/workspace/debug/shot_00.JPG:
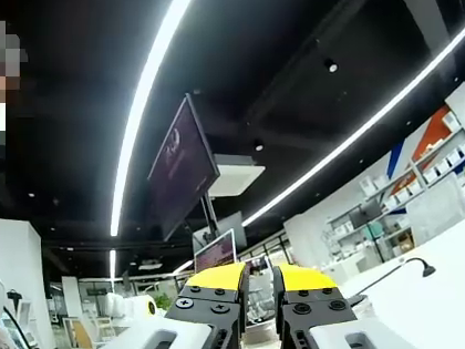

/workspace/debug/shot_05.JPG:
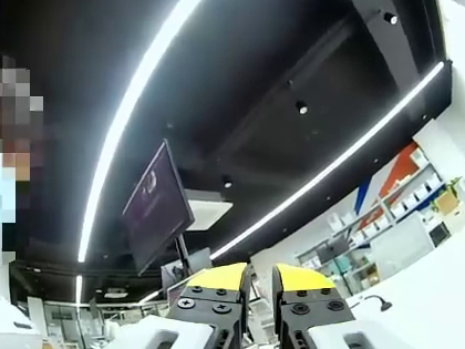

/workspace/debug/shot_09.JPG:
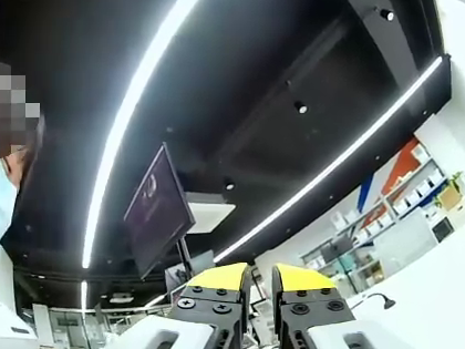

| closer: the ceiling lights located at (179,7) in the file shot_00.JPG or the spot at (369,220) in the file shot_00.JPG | The ceiling lights located at (179,7) in the file shot_00.JPG |
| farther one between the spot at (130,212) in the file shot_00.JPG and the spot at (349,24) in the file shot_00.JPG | The spot at (130,212) in the file shot_00.JPG |
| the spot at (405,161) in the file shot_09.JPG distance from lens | 420 centimetres |
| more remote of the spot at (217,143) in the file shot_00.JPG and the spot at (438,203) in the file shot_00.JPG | The spot at (217,143) in the file shot_00.JPG |
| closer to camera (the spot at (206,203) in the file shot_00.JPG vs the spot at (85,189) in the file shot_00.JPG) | The spot at (206,203) in the file shot_00.JPG |
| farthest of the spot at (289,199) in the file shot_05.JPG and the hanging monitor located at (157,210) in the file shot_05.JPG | The spot at (289,199) in the file shot_05.JPG |
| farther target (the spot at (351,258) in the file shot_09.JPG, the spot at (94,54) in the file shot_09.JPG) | The spot at (351,258) in the file shot_09.JPG |
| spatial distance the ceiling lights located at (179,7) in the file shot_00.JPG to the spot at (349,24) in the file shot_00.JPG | 194 centimetres |
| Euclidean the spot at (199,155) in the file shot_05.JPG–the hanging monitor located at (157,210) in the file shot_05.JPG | 224 centimetres |
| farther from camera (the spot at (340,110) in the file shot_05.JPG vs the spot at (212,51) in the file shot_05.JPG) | The spot at (340,110) in the file shot_05.JPG |
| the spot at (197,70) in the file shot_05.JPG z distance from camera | 218 centimetres |
